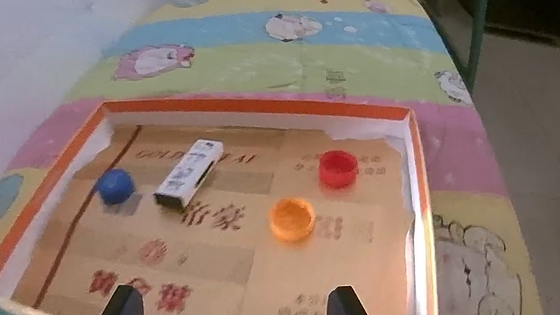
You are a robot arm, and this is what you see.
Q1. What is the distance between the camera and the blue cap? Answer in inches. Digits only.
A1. 11.7

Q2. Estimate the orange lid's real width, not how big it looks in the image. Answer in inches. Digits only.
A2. 1.2

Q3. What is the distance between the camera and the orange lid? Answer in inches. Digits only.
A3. 10.2

